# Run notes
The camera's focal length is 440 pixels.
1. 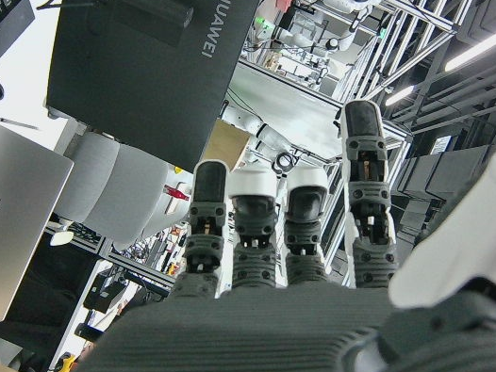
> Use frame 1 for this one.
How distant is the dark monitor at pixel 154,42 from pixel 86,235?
1571 mm.
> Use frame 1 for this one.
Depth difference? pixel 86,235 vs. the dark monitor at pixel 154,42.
1370 mm.
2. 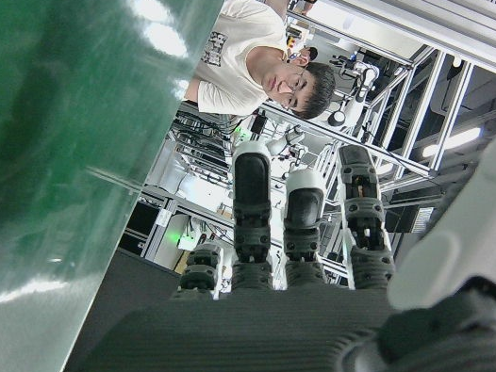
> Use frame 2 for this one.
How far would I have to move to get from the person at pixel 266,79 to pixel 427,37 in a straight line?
1075 mm.
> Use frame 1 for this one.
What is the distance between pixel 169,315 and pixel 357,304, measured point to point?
44 mm.
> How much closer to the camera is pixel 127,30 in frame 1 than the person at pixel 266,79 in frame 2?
779 mm.
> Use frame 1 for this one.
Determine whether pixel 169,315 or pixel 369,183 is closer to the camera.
Pixel 169,315.
